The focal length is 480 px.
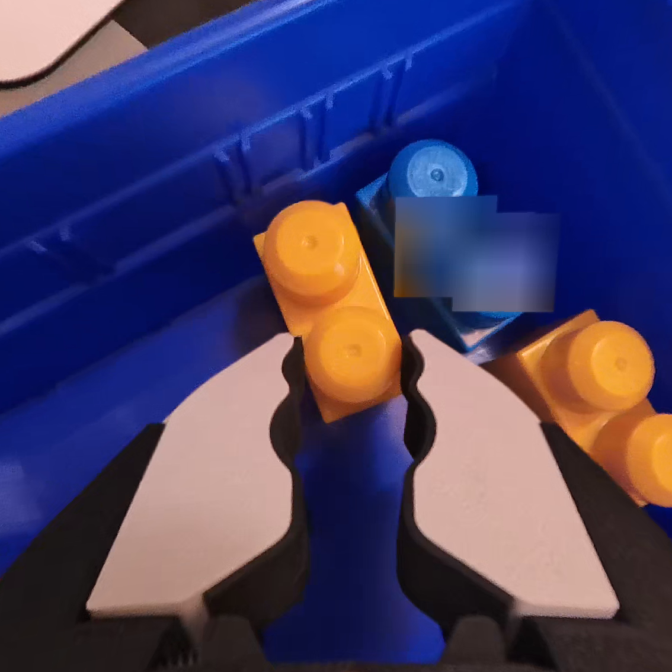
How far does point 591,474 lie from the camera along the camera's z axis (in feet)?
0.259

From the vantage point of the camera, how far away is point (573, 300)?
0.560ft

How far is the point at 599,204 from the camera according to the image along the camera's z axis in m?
0.144

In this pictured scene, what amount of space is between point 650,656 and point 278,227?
0.116m

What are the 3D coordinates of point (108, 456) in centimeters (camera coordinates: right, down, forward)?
(-8.4, 4.5, 17.7)

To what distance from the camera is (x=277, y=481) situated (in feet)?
0.261

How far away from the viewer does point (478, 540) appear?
0.224 feet

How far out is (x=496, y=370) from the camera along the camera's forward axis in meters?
0.171

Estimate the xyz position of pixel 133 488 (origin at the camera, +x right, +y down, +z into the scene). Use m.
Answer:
(-0.033, 0.026, 0.079)

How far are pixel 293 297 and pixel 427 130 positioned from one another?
0.245ft

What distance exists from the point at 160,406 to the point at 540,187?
0.156 metres

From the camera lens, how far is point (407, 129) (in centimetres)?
15.5

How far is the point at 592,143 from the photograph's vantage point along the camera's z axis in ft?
0.448

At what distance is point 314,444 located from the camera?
7.16 inches

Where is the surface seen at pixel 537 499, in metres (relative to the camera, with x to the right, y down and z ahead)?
(0.033, 0.027, 0.075)
